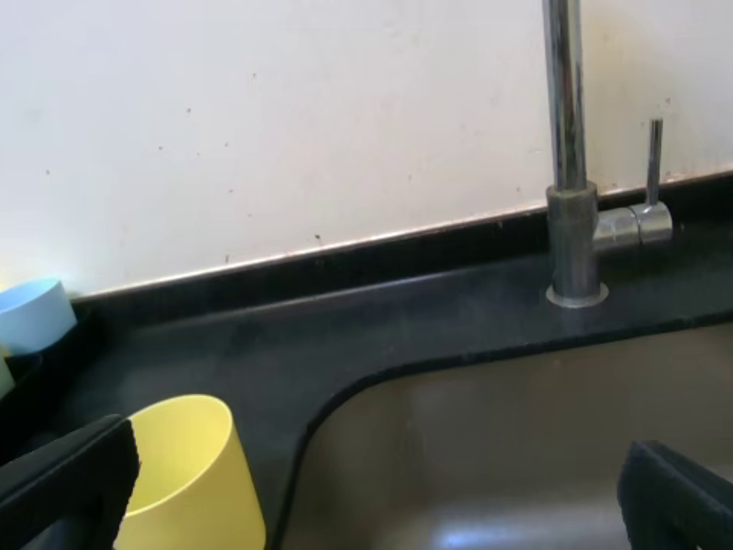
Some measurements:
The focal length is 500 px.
From the lens, the surface at (406,57) is about 0.427 m away.
The camera sees the surface at (304,109) at a depth of 0.450 m.
Relative to the camera, the surface at (518,401) sits at a depth of 0.379 m.
Of the surface at (174,422) and the surface at (200,353), the one with the larger depth is the surface at (200,353).
